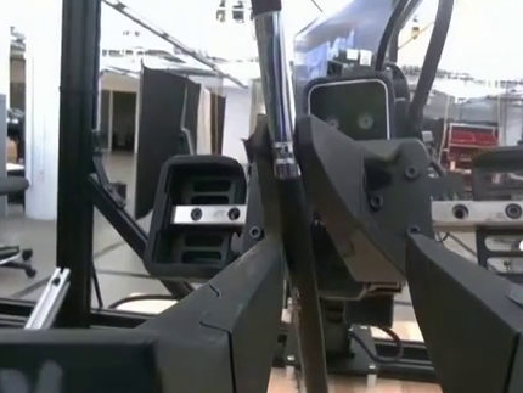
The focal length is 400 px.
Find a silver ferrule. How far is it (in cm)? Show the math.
Location: (270, 35)
Opposite edges: (266, 14), (288, 177)
Apparent size = √((288 − 266)² + (177 − 14)²) = 164 px
True size ≈ 3.9 cm
Distance = focal length × true size ÷ apparent size = 400 × 3.9 ÷ 164 = 9.5 cm
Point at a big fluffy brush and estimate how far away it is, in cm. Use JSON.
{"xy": [262, 7], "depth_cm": 8.9}
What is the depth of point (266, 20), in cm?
8.9
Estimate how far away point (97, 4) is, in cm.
49.8
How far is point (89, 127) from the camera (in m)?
0.506
